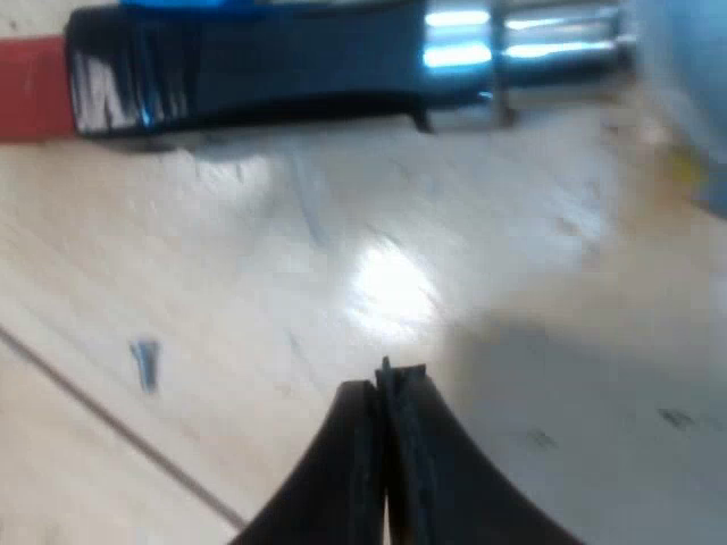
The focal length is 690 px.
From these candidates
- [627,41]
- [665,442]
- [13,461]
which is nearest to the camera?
[627,41]

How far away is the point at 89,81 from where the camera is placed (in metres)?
0.132

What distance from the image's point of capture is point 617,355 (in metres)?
0.134

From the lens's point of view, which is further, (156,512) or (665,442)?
(156,512)

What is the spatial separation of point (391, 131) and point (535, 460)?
0.073 meters

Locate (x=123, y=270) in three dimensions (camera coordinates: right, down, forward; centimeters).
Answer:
(-6.1, -0.3, 17.0)

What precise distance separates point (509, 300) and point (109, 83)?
8.7 centimetres

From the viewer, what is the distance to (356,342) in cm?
15.2

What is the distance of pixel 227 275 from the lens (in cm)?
16.0

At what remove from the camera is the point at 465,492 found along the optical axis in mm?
75

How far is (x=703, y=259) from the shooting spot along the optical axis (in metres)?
0.126

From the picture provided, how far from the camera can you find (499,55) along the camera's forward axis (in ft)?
0.371

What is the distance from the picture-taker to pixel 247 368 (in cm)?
16.2

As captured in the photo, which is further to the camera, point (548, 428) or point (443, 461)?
point (548, 428)

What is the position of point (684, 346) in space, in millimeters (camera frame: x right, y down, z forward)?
(57, 11, 129)

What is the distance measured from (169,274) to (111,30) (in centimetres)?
5.7

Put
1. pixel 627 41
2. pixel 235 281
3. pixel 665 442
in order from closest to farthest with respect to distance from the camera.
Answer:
pixel 627 41 < pixel 665 442 < pixel 235 281

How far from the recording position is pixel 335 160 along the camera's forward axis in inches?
5.81

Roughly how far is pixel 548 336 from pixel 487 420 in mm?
22

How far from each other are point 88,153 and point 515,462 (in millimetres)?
122

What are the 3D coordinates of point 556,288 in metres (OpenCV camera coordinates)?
(0.036, 0.001, 0.136)

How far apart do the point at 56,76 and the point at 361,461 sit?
0.335 feet

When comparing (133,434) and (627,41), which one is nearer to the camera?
(627,41)
